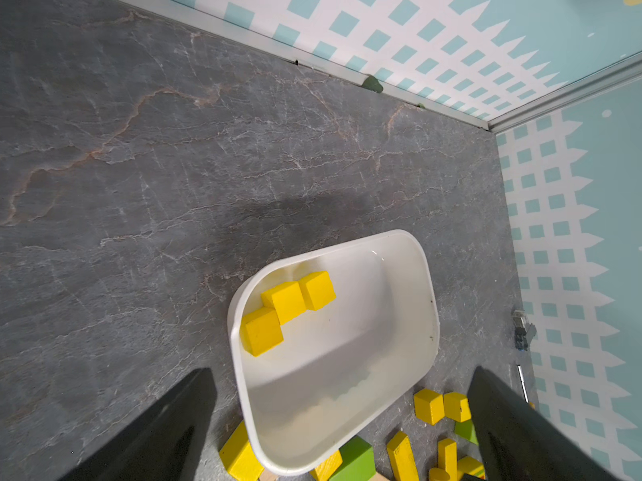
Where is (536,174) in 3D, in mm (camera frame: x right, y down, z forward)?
(531, -152, 621)

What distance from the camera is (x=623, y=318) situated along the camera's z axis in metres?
0.52

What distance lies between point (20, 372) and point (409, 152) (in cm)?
48.4

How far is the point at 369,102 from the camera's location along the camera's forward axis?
0.40 m

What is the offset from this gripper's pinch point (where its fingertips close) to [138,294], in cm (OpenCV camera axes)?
(-15.4, -0.7, 13.4)

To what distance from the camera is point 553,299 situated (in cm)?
61.3

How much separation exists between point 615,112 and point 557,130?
0.10 m

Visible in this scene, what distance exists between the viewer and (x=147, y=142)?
0.24m

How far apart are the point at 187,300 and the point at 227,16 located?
11.78 inches

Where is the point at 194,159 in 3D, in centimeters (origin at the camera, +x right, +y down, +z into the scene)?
(-11.8, -7.2, 26.2)

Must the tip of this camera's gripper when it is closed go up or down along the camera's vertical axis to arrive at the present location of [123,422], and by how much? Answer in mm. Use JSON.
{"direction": "down", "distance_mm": 81}

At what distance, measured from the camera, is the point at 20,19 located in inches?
8.21

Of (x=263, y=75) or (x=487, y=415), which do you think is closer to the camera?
(x=487, y=415)

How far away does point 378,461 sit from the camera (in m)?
0.34

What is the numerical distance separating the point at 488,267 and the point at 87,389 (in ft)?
2.07

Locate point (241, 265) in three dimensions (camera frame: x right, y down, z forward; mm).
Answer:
(-78, 23, 276)

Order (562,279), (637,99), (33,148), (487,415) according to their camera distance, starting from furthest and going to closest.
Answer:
(562,279) → (637,99) → (33,148) → (487,415)

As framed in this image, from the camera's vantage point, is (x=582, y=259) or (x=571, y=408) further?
(x=571, y=408)

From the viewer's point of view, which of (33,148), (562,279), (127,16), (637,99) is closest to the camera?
(33,148)

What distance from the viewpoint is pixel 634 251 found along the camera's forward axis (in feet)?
1.62

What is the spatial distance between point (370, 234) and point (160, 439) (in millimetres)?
326

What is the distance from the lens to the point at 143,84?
24.6cm

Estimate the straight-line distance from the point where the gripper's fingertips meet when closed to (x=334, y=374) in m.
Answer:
0.24

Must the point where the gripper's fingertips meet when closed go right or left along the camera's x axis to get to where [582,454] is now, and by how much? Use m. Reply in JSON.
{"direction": "right", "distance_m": 0.052}

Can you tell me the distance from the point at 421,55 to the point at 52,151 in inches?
18.24

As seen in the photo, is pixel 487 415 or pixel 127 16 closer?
pixel 487 415

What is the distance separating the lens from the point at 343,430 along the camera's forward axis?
250 mm
